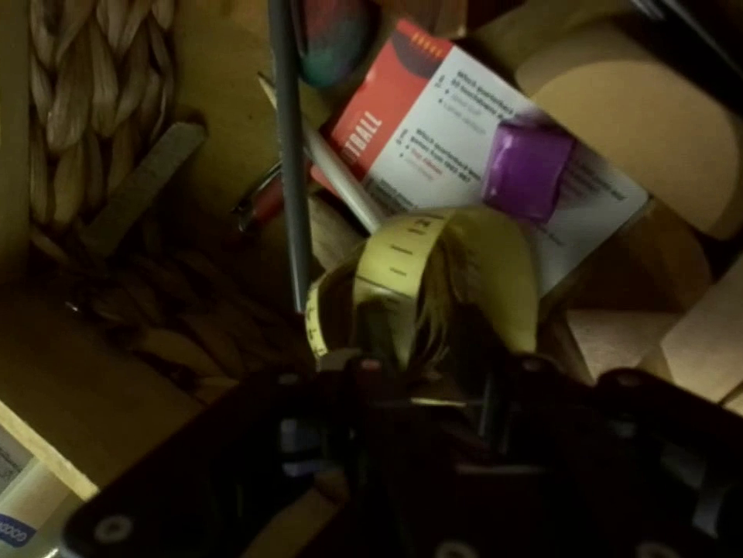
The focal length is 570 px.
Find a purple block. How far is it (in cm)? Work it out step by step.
Pixel: (527, 171)
Edges: (489, 154), (564, 181)
Size in the image = sqrt((564 - 489)^2 + (181 - 154)^2) = 80 px
Real size: about 2.2 cm
Distance = focal length * real size / size in the image = 570 * 2.2 / 80 = 15.7 cm
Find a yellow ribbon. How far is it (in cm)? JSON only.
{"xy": [401, 251], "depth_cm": 15.2}
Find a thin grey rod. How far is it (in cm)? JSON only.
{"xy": [289, 156], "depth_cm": 18.8}
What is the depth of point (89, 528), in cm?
8.0
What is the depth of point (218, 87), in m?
0.225
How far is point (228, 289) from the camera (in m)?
0.248
